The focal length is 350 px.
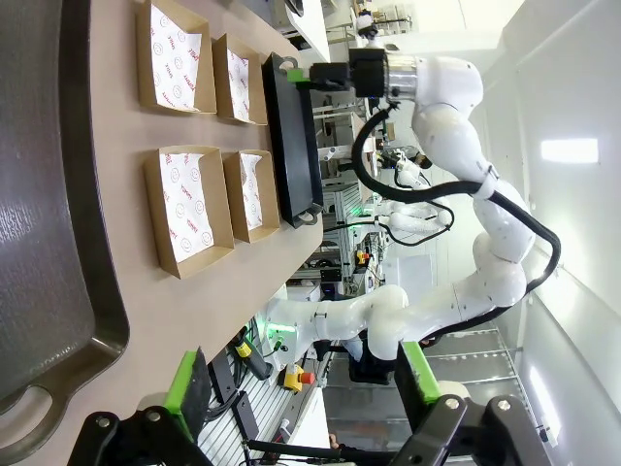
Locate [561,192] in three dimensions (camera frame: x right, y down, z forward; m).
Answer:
(2.323, -0.412, 2.648)

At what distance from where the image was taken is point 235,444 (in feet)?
2.436

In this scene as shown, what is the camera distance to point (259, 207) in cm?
64.5

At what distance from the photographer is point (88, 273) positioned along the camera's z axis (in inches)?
10.43

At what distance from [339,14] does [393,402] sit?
4759 mm

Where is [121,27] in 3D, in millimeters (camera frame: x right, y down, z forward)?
(-208, -231, 299)

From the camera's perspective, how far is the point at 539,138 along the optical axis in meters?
3.010

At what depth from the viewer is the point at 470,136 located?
19.80 inches

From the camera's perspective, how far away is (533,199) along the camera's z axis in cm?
331.8

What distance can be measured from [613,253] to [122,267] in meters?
2.805

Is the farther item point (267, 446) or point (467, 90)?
point (267, 446)

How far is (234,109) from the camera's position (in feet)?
1.717

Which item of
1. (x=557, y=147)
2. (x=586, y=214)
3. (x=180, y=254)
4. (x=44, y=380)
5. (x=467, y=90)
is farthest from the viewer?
(x=557, y=147)

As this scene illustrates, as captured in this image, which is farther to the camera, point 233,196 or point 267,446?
point 267,446

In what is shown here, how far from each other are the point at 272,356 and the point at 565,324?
302.0cm

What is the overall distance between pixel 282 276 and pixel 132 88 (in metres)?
0.485

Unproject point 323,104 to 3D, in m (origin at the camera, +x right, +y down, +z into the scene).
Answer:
(0.179, -1.739, 4.378)

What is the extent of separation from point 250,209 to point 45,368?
1.442 feet

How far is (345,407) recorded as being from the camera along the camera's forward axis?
12.541 feet

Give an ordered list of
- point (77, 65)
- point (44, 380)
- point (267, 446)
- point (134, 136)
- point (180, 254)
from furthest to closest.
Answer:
point (267, 446) → point (180, 254) → point (134, 136) → point (77, 65) → point (44, 380)

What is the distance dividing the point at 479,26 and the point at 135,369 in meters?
4.923

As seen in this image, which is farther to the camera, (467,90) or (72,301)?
(467,90)

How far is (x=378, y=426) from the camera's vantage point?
3.517 m
